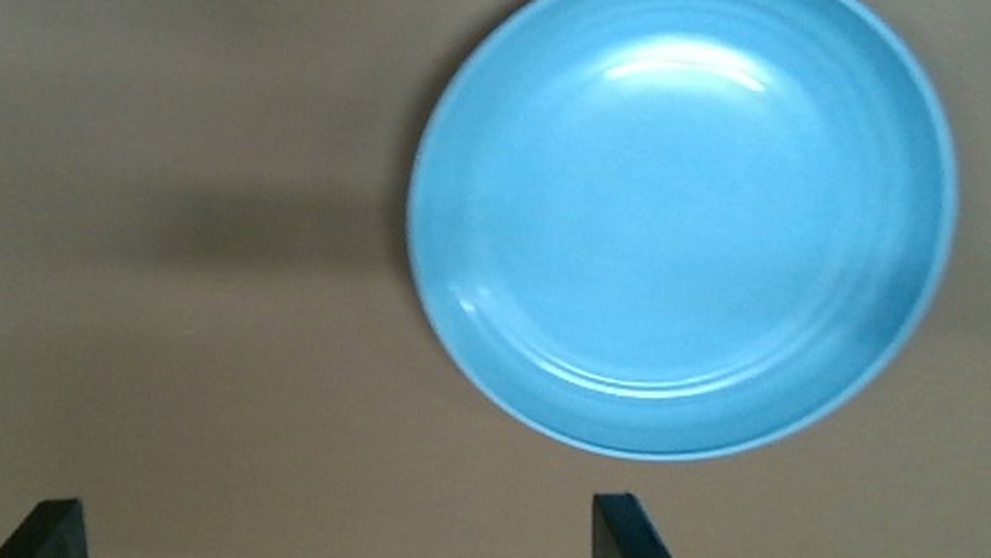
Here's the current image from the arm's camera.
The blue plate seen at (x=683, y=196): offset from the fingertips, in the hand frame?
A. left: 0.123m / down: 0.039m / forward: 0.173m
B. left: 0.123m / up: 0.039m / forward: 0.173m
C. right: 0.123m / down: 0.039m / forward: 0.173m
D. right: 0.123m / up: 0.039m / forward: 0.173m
D
